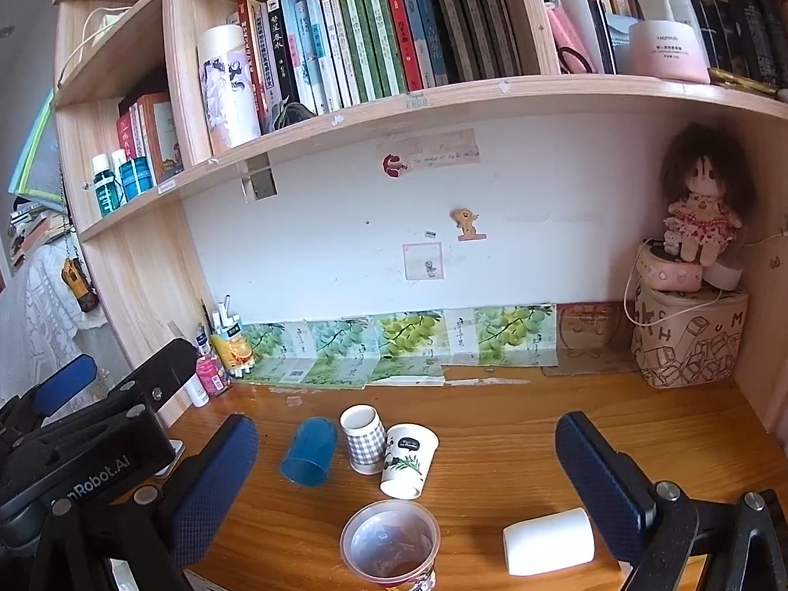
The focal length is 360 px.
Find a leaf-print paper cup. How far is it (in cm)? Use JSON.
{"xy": [407, 460], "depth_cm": 42.0}
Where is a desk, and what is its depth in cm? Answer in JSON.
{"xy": [519, 453], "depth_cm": 45.9}
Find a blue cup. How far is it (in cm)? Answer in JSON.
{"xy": [309, 451], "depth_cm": 46.5}
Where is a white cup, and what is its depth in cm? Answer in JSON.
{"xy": [549, 542], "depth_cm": 28.1}
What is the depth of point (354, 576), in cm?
32.8
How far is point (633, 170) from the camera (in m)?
0.48
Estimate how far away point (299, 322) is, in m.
0.77
